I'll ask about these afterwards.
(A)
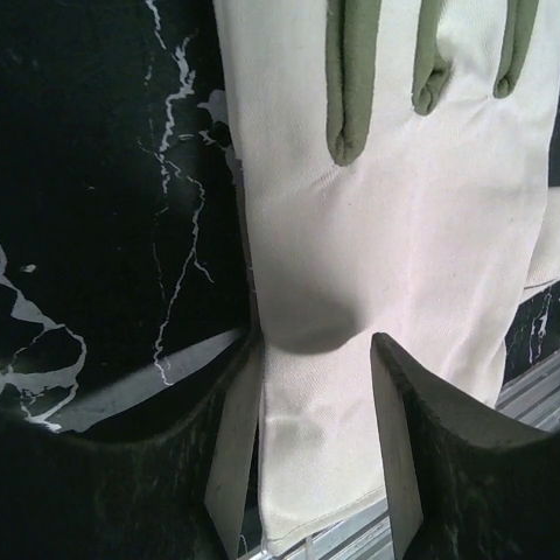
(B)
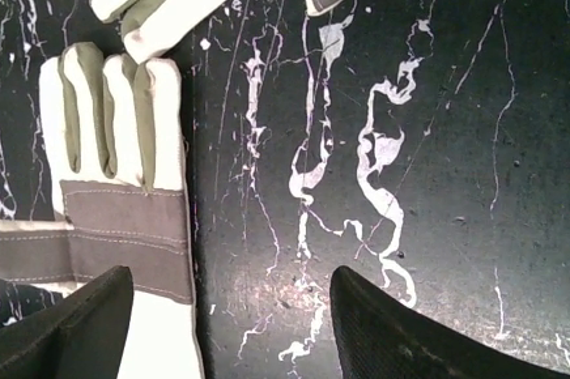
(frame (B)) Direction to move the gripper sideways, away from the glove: right.
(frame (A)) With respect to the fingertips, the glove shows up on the right side of the frame.
